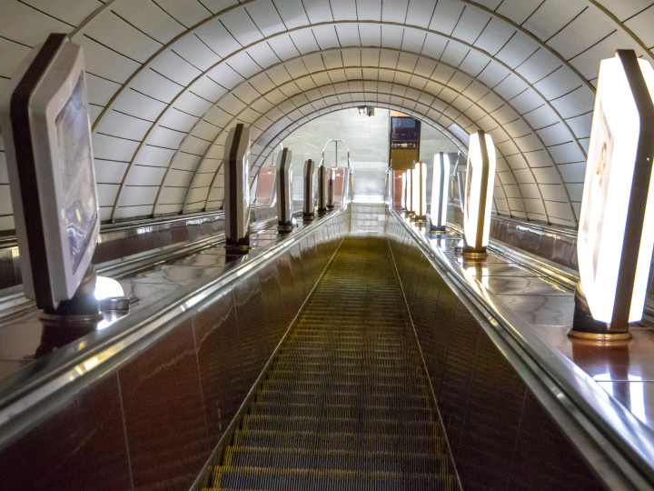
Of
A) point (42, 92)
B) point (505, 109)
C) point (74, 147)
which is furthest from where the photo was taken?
point (505, 109)

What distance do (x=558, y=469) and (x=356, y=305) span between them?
263 inches

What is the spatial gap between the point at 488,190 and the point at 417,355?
1.99 m

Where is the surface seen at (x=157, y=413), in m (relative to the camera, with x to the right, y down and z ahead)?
(-0.78, 0.77, 2.50)

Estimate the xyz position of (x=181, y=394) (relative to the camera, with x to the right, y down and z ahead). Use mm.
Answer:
(-756, 770, 2809)

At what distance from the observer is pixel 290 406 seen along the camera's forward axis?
175 inches

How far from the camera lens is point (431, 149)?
39531 mm

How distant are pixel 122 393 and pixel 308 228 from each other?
269 inches

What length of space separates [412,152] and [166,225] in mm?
24089

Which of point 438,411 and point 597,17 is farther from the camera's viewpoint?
point 597,17

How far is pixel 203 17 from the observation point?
478 inches

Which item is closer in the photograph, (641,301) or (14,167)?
(14,167)

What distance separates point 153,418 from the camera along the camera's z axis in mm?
2441

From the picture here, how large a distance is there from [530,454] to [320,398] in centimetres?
291

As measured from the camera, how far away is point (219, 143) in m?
21.4

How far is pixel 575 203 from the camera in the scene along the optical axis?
17750 mm

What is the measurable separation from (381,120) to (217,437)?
125 feet

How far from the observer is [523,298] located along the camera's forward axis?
3.67 meters

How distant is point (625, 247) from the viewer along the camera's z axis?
2.36 m

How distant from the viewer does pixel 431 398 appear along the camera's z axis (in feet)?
14.7

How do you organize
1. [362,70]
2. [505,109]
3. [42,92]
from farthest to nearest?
[362,70]
[505,109]
[42,92]

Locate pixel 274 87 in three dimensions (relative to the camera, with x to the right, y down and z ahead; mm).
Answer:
(-1988, -5999, 20610)
